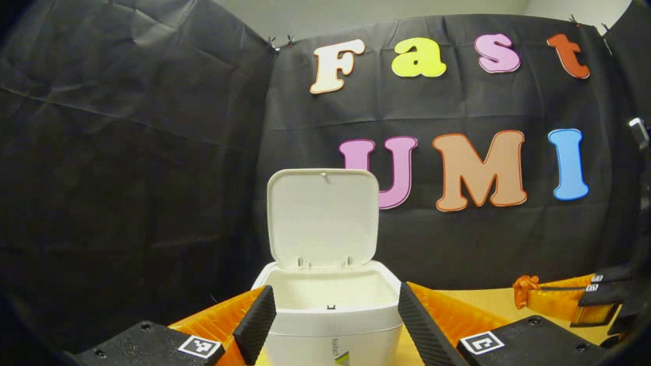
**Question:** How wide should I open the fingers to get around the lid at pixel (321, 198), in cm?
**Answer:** 19.6 centimeters

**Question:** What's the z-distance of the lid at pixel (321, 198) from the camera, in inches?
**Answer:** 16.5 inches

